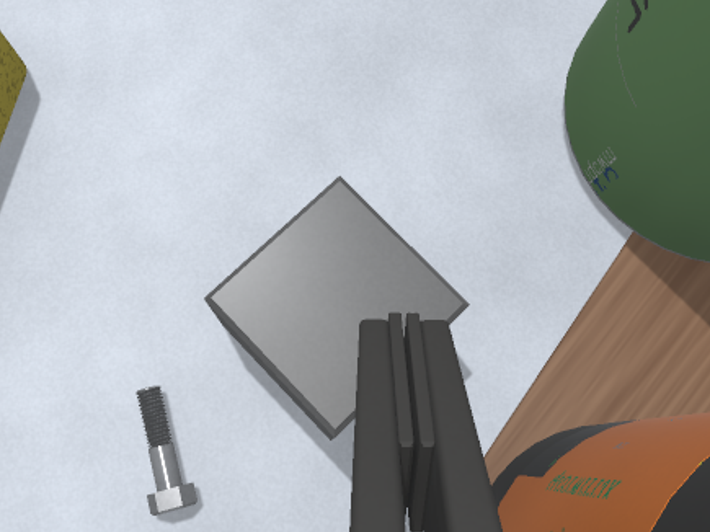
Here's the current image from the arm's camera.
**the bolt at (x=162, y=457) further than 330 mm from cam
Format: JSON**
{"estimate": false}

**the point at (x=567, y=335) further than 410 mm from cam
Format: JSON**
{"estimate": false}

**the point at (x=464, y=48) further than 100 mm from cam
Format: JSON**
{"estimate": true}

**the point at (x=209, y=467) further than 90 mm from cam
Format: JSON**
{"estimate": true}

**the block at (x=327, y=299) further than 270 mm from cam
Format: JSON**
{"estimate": false}

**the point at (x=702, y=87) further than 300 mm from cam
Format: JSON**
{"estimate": false}

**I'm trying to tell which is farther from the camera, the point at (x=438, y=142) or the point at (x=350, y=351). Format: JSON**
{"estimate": "point at (x=438, y=142)"}

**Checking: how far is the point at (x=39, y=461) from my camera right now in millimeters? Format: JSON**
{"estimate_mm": 152}

